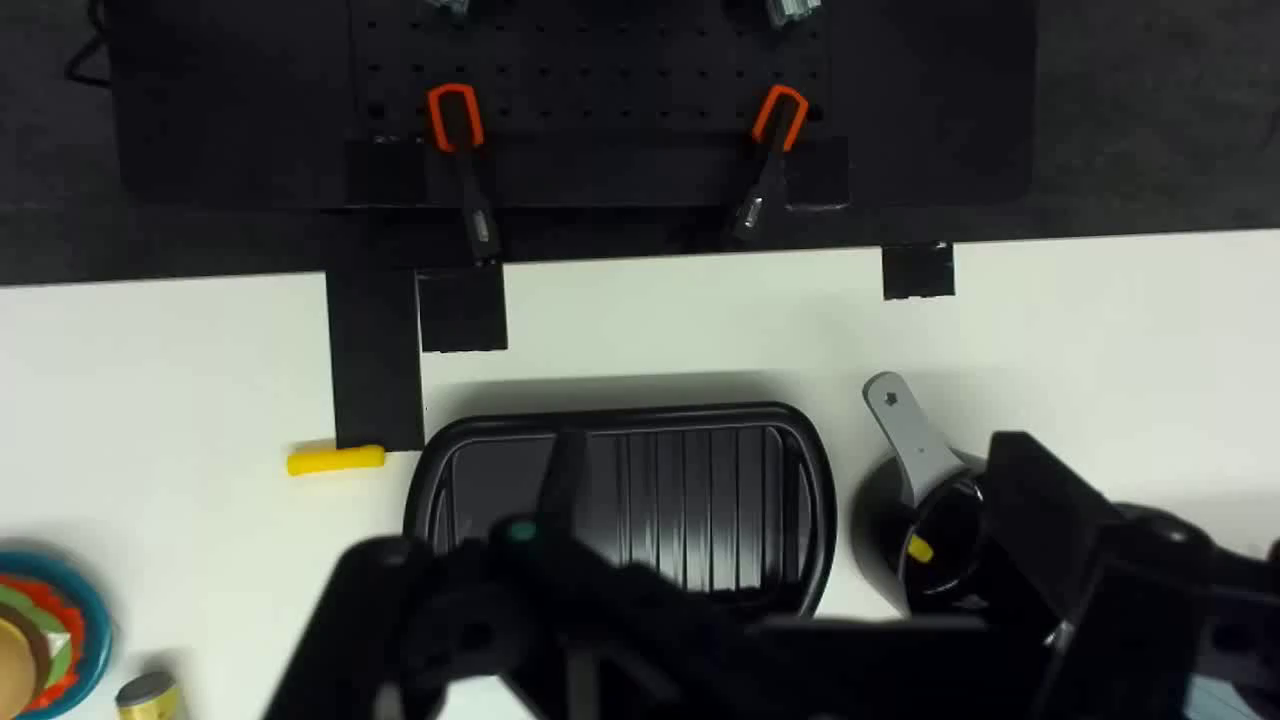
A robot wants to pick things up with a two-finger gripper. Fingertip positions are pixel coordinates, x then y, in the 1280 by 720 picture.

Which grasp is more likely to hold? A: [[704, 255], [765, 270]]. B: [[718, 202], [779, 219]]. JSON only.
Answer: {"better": "B", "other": "misses"}

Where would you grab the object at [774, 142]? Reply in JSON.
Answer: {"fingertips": [[739, 163], [789, 181]]}

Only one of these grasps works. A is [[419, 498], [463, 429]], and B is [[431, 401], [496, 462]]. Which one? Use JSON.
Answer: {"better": "B", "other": "too_narrow"}

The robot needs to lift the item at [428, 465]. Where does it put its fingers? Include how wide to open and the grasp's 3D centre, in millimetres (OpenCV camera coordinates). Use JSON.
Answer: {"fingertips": [[427, 416], [479, 459]], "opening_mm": 40, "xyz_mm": [-115, 47, 445]}

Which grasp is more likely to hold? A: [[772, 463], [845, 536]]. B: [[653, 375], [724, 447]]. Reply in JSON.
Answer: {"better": "B", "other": "blocked"}

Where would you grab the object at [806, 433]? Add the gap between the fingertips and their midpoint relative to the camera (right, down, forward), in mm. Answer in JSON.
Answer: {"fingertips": [[738, 439], [775, 383]], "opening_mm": 43, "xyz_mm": [73, 32, 467]}

